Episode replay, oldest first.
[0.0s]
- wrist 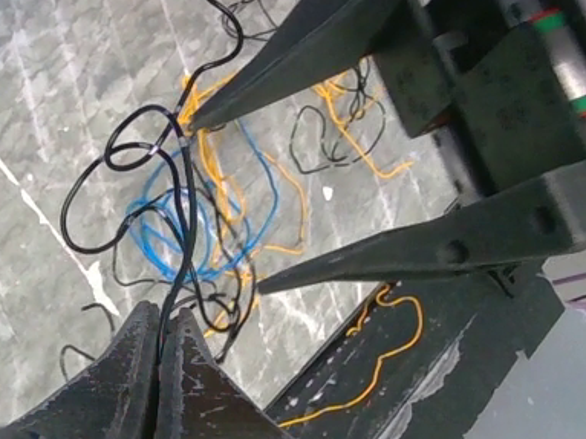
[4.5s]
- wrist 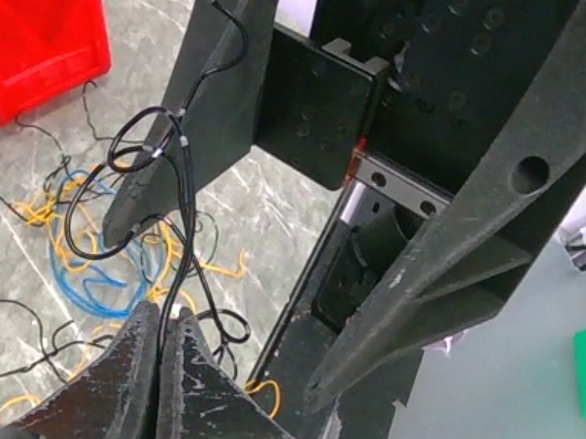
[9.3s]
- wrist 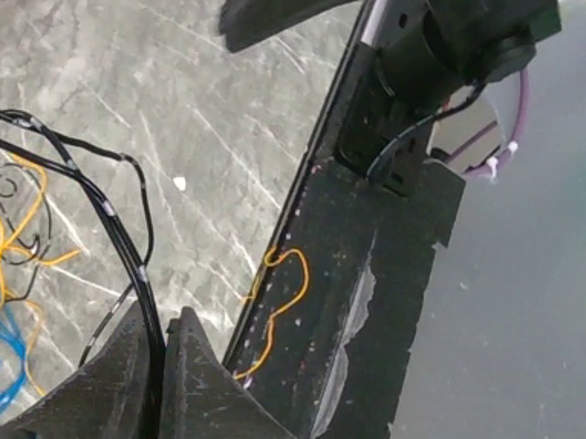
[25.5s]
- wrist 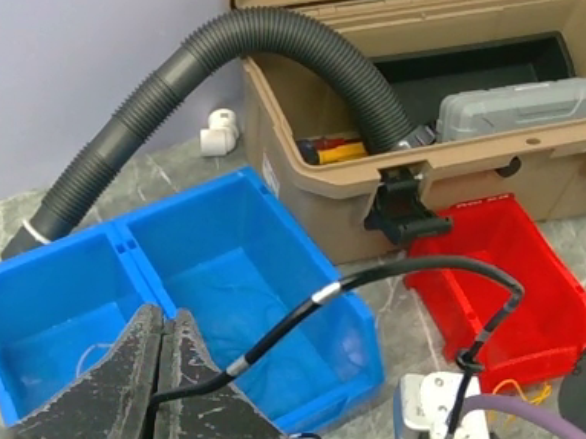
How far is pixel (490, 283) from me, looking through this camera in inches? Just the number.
29.2

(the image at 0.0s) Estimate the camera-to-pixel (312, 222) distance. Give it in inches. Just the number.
17.8

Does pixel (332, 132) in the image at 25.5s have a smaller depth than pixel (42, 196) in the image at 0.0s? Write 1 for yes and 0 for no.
0

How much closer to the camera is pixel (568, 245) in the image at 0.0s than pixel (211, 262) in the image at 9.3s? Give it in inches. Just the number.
9.9

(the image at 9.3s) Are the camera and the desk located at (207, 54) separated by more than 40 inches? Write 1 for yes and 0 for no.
0

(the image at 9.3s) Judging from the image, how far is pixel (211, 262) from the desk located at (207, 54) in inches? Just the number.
6.2

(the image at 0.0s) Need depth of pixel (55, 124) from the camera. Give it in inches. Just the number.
14.3

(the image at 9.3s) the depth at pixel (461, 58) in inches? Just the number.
18.1

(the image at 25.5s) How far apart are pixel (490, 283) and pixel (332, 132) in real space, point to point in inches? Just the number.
10.1

